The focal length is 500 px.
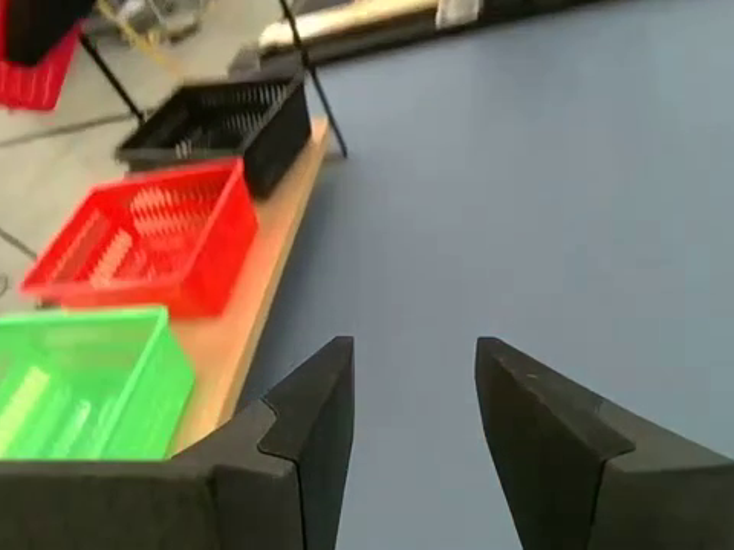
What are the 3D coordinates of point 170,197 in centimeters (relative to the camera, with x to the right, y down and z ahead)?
(-15.5, -6.1, 39.2)

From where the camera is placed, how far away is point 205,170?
363mm

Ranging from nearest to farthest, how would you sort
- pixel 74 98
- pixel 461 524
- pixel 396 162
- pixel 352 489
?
pixel 461 524
pixel 352 489
pixel 396 162
pixel 74 98

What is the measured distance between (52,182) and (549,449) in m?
3.188

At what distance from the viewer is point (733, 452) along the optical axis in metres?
0.235

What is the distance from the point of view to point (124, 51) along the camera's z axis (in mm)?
3674

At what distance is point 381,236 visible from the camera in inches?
16.31

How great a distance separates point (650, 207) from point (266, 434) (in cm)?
35.7

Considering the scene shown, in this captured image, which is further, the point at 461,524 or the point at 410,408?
the point at 410,408

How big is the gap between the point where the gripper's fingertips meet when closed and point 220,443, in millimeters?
55

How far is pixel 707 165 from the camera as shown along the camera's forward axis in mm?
350

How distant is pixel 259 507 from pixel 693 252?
34.4 cm

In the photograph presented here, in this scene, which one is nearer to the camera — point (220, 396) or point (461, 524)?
point (461, 524)

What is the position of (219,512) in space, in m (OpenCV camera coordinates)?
(-0.011, 0.018, 0.038)

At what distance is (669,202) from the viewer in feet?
1.119

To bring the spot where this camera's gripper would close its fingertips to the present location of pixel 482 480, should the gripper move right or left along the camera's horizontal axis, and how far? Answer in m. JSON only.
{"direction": "right", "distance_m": 0.051}

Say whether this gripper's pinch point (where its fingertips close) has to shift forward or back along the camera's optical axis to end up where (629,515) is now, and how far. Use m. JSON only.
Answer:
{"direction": "back", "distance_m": 0.056}

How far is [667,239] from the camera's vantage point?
1.060 feet

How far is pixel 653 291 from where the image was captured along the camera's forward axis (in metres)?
0.302

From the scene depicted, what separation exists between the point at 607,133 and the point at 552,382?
0.388 m

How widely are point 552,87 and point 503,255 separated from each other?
21.1 centimetres

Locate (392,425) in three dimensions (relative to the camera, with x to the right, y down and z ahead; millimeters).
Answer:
(15, 92, 302)

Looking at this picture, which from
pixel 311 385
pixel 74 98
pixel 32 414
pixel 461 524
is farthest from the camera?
pixel 74 98

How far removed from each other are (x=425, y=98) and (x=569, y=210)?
0.755 ft

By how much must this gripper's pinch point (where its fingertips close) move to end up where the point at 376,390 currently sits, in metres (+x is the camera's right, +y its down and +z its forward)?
(-0.004, 0.055, 0.212)

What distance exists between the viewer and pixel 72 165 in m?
2.741

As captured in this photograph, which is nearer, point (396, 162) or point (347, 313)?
point (347, 313)
